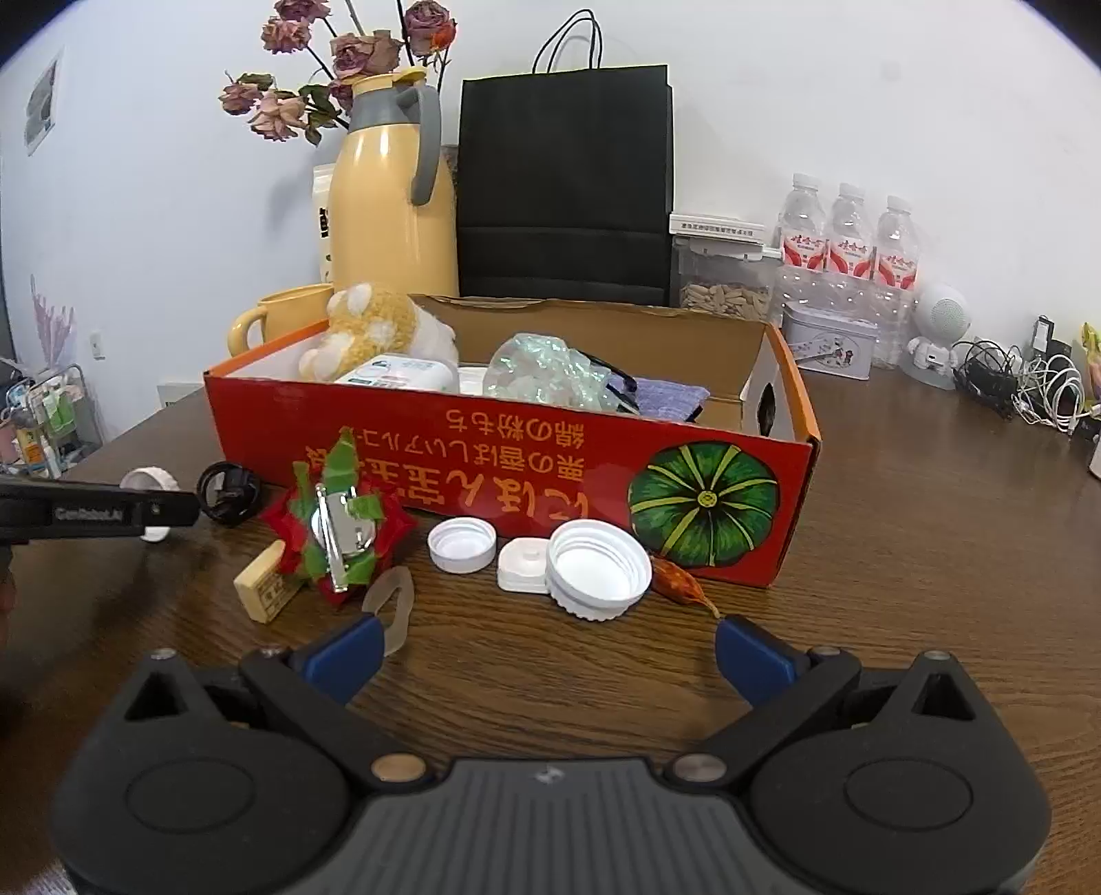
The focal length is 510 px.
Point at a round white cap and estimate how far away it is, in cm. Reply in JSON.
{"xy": [462, 544], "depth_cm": 21.8}
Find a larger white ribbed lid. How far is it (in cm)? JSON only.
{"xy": [599, 569], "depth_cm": 19.0}
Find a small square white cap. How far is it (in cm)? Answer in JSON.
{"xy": [524, 565], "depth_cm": 20.8}
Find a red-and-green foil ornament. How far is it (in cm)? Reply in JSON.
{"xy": [338, 527], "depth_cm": 19.3}
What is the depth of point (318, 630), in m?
0.185
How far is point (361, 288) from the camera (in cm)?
31.0
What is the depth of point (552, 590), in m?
0.192
